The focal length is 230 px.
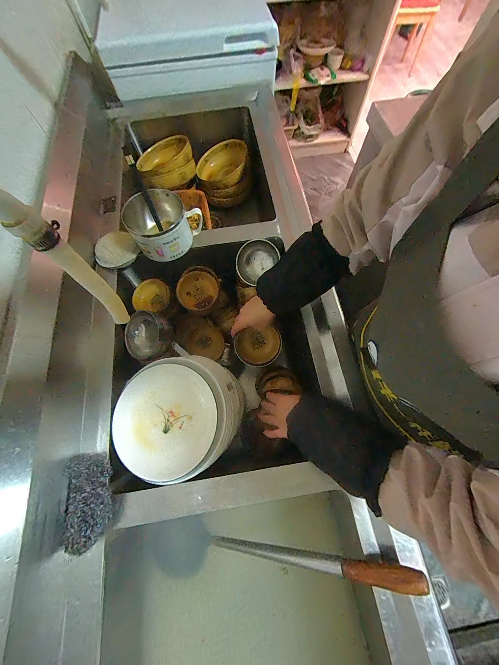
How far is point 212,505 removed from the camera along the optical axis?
402 millimetres

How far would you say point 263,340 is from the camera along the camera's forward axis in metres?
0.571

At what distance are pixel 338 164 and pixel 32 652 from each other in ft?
8.217

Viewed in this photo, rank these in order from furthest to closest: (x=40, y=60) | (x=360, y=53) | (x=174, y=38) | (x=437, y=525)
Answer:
(x=360, y=53) > (x=174, y=38) > (x=40, y=60) > (x=437, y=525)

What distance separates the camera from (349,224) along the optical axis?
34.3cm

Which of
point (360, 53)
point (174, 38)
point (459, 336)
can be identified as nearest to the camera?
point (459, 336)

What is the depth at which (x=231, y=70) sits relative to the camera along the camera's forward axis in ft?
2.496

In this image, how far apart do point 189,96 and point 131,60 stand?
17.6cm

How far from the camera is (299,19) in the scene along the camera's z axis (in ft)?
4.495

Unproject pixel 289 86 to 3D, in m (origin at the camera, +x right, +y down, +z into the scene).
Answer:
(0.252, -1.529, 1.446)

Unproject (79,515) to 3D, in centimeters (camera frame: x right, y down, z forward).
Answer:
(-26.1, 28.2, 35.8)

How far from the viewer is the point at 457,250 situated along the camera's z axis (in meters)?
0.181

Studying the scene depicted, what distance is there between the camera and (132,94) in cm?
76.1

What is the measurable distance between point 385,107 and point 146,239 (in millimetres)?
948

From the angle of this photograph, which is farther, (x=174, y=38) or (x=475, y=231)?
(x=174, y=38)

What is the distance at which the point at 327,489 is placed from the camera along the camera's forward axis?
40.6cm

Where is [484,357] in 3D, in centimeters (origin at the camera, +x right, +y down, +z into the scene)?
(16.3, 1.7, 16.1)

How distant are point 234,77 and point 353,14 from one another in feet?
4.181

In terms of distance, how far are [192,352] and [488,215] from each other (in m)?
0.553

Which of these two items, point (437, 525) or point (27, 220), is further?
point (437, 525)

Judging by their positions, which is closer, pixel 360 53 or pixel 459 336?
pixel 459 336

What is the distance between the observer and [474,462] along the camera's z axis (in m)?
0.227

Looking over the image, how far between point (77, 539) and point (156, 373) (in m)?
0.271
